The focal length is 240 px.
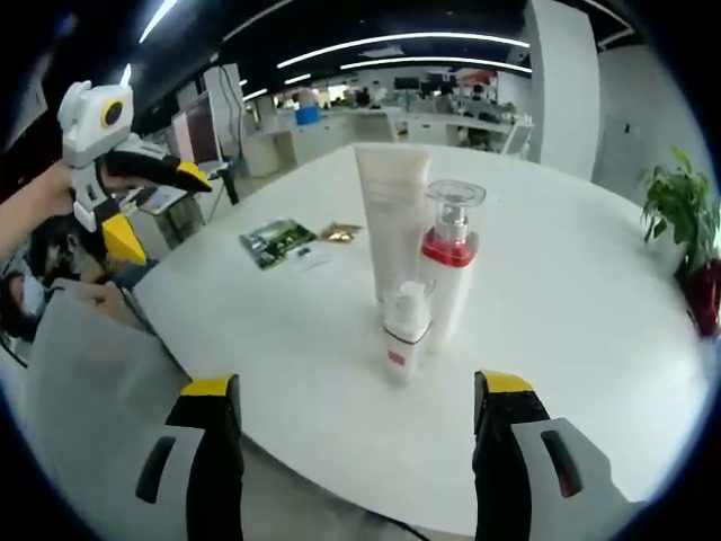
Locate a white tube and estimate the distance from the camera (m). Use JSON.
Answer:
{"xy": [391, 214], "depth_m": 0.184}

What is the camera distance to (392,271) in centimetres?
21.8

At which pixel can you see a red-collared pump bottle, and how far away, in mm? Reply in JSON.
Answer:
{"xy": [447, 265], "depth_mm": 156}

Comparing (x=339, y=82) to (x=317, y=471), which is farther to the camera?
(x=339, y=82)

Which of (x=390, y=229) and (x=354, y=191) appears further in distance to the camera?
(x=354, y=191)

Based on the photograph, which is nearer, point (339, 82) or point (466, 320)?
point (466, 320)

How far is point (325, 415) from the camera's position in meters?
0.20

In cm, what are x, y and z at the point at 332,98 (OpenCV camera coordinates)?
(-53.0, -384.4, 427.3)

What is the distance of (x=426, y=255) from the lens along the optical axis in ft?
0.55

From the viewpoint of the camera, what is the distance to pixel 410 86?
374.0cm

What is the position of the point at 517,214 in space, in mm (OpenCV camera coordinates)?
(350, -124, 424)

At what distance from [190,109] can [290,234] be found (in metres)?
0.60

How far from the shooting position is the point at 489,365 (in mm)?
207

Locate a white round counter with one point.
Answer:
[586,293]

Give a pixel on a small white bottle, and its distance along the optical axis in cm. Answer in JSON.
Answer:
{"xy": [406, 329], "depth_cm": 15.3}

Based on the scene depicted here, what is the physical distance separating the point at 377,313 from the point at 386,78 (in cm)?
546.8

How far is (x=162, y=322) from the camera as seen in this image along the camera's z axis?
30.6 centimetres

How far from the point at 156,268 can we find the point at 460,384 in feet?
2.20

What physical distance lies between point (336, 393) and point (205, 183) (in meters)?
0.26

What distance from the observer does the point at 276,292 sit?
33.3 cm

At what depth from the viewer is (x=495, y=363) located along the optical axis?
207 mm
